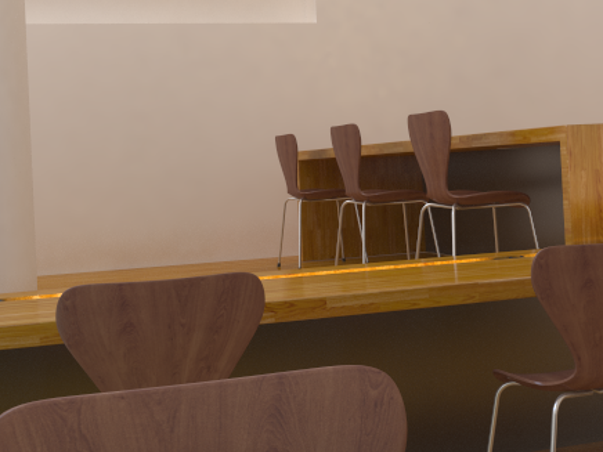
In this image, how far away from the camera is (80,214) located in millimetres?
6994

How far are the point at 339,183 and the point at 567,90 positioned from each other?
1.89 meters

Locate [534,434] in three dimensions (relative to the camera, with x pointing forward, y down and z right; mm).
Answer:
(3701, 631, 703)

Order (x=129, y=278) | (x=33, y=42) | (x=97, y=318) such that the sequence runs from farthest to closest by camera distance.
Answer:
(x=33, y=42), (x=129, y=278), (x=97, y=318)

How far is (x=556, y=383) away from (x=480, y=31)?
5.23 meters

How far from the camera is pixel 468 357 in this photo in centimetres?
363

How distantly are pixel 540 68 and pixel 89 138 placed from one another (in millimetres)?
2848

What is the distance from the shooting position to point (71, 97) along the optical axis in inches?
274

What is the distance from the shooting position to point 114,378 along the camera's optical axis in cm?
236

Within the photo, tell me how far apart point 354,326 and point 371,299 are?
0.77m

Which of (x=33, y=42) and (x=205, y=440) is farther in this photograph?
(x=33, y=42)

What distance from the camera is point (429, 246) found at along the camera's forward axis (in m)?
6.94

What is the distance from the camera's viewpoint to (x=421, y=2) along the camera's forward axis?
750 centimetres

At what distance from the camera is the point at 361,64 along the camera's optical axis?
24.3 ft

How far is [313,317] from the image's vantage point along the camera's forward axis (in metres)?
2.74

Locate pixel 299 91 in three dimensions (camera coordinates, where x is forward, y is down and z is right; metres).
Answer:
(7.31, -0.80, -0.01)

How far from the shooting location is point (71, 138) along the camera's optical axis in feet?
22.9

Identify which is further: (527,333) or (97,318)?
(527,333)

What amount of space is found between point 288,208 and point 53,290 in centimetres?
407

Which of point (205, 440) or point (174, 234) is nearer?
point (205, 440)

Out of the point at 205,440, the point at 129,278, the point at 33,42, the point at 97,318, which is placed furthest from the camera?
the point at 33,42

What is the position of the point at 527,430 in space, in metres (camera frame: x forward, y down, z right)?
(3.69, 0.62, 0.68)
